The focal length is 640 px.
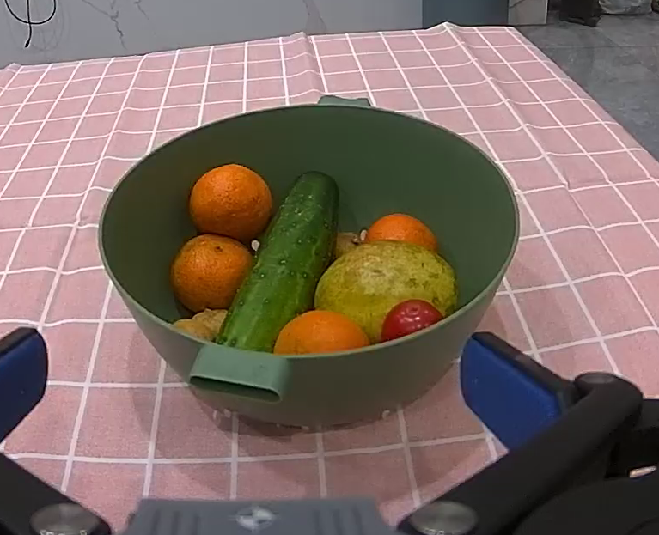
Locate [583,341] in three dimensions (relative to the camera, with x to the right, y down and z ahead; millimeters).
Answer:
(136, 42, 326)

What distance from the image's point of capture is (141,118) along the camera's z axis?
1.785ft

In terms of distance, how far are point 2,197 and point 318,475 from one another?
1.109 ft

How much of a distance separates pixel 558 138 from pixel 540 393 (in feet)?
1.41

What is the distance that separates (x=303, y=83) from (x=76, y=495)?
0.43 metres

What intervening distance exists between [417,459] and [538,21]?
1.88m

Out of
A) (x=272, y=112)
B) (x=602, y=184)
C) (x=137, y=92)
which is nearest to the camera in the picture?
(x=272, y=112)

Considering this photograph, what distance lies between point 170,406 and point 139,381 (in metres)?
0.03

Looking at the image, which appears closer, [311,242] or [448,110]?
[311,242]

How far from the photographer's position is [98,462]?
0.907ft

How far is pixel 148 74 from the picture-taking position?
2.053ft

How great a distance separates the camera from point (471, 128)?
511 mm

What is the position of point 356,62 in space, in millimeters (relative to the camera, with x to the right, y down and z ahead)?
(29, -206, 627)

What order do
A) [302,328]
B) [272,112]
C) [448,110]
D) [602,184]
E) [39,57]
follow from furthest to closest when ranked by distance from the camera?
[39,57] → [448,110] → [602,184] → [272,112] → [302,328]

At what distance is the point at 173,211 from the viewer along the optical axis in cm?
34.5

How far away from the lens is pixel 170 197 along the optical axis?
13.51 inches

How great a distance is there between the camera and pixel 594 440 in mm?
78

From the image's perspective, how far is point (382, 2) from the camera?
1743 millimetres

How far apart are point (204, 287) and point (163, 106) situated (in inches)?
11.82

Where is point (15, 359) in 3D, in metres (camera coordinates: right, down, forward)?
(-0.059, 0.019, 0.112)

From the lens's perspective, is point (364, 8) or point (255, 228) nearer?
point (255, 228)

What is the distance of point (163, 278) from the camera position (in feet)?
1.08

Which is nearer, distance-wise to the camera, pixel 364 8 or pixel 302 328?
pixel 302 328
